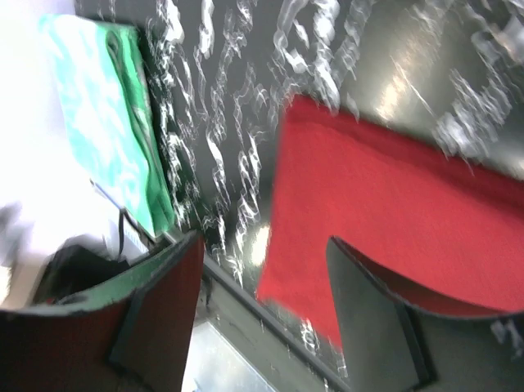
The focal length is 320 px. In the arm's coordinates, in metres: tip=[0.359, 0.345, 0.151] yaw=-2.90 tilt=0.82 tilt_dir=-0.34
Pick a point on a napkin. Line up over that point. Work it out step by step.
Napkin: pixel (393, 212)
Going straight down, the gripper lands at: (377, 167)
Gap right in the image ≈ 0.016 m
Gap up in the image ≈ -0.033 m
Image right, in the arm's axes = (cos(yaw), sin(yaw)) = (cos(-2.90), sin(-2.90)) = (-0.971, -0.239)
Image up, in the arm's axes = (-sin(yaw), cos(yaw)) = (0.239, -0.971)
Move = gap right · image right + gap up · image up = 0.016 · (-0.971, -0.239) + (-0.033) · (0.239, -0.971) = (-0.023, 0.028) m
New position = tip + move = (0.359, 0.345) + (-0.023, 0.028) = (0.336, 0.373) m
Length of the move = √((-0.023)² + 0.028²) = 0.036 m
Lined up to begin with (within 0.02 m)? 0.036 ≥ 0.02, so no
